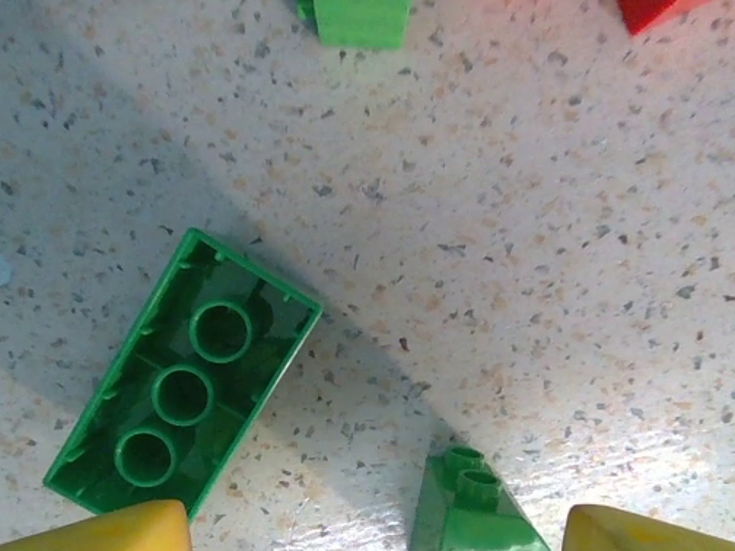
Would the gripper's fingertips be short of the upturned green brick at [185, 392] after a 1in push forward?
a: No b: Yes
b
Which way should the gripper move sideways to line up with the upturned green brick at [185, 392], left or right?
a: right b: left
b
